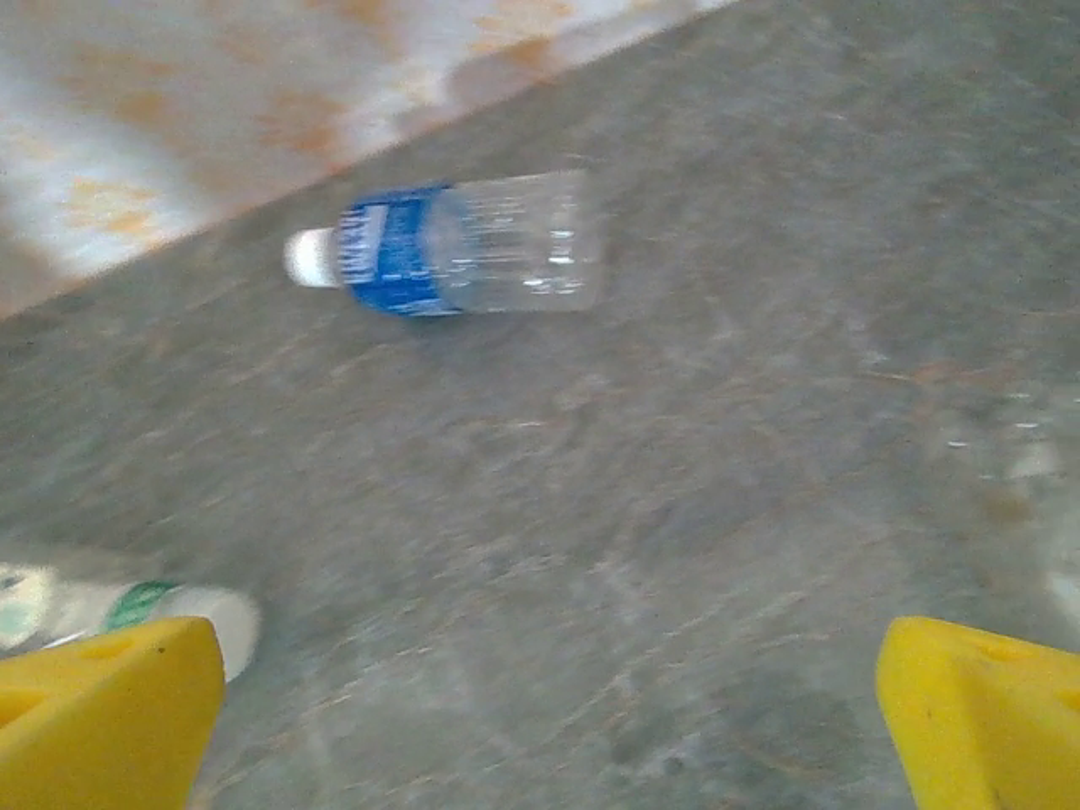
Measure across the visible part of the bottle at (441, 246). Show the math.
Actual size ≈ 5.9 cm
Edge pixels: (435, 187), (449, 312)
Size in the image = √((449 - 435)² + (312 - 187)²) = 126 px
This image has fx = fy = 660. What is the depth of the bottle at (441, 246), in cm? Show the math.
Distance = focal length × actual size / size in the image = 660 × 5.9 / 126 = 30.9 cm
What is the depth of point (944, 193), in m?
0.30
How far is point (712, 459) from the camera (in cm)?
28.2
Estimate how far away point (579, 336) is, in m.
0.33
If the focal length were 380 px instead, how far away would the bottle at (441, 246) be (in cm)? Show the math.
Distance = focal length × actual size / size in the image = 380 × 5.9 / 126 = 17.8 cm
